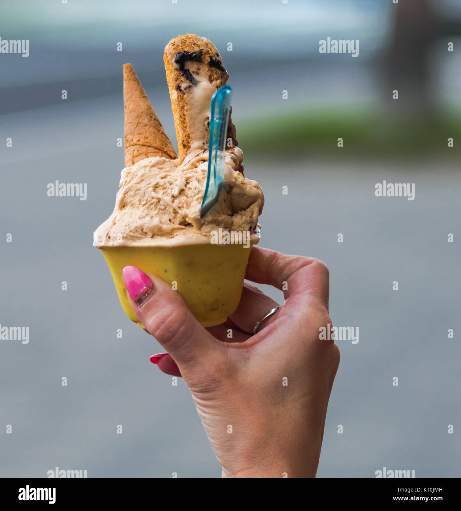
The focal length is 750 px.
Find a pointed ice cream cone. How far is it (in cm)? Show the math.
Position in the image: (141, 123)
Endpoints: (125, 64), (151, 157)
Size in the image = √((151 - 125)² + (157 - 64)²) = 97 px
Actual size ≈ 5.2 cm
Distance from the camera = focal length × actual size / size in the image = 750 × 5.2 / 97 = 40.2 cm
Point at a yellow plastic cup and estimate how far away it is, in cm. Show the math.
Position in the image: (188, 274)
Endpoints: (107, 263), (242, 283)
Size in the image = √((242 - 107)² + (283 - 263)²) = 136 px
Actual size ≈ 7.0 cm
Distance from the camera = focal length × actual size / size in the image = 750 × 7.0 / 136 = 38.6 cm
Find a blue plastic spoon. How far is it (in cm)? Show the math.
Position in the image: (217, 146)
Endpoints: (205, 214), (225, 85)
Size in the image = √((225 - 205)² + (214 - 85)²) = 131 px
Actual size ≈ 6.2 cm
Distance from the camera = focal length × actual size / size in the image = 750 × 6.2 / 131 = 35.5 cm
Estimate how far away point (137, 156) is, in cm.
39.8
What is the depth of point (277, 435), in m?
0.367
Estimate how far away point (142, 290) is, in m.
0.368
